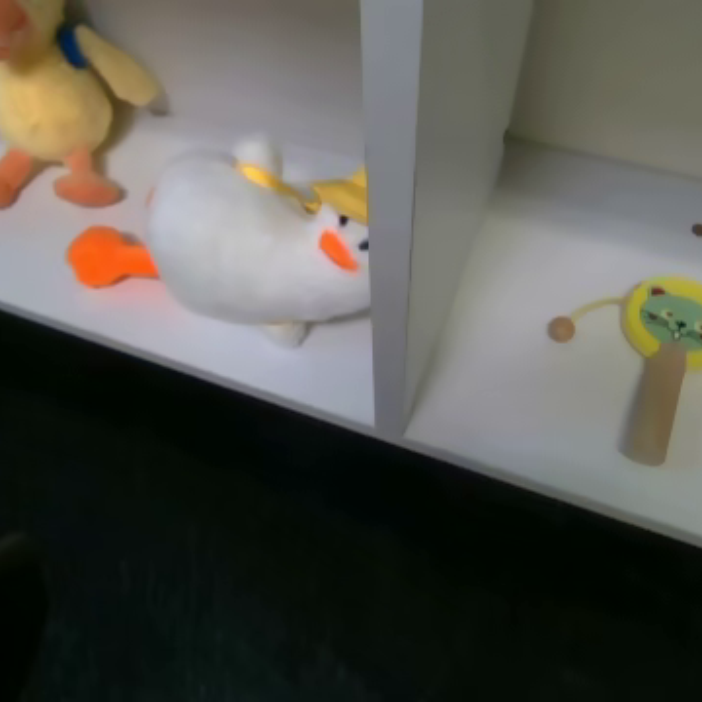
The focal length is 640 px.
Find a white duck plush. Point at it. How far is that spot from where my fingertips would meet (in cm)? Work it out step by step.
Where the fingertips would meet: pixel (351, 553), depth: about 9.9 cm
White duck plush: pixel (256, 246), depth: about 27.1 cm
Ahead = object depth - fingertip depth = 27.1 - 9.9 = 17.2 cm
Right of the fingertips: about -4.0 cm
Down from the fingertips: about -7.7 cm
Straight-line distance = sqrt(ahead^2 + right^2 + down^2) = sqrt(17.2^2 + (-4.0)^2 + (-7.7)^2) = 19.3 cm
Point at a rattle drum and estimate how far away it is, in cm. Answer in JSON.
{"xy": [667, 351], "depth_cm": 29.7}
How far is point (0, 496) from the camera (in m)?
0.38
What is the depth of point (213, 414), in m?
0.40
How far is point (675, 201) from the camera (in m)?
0.35
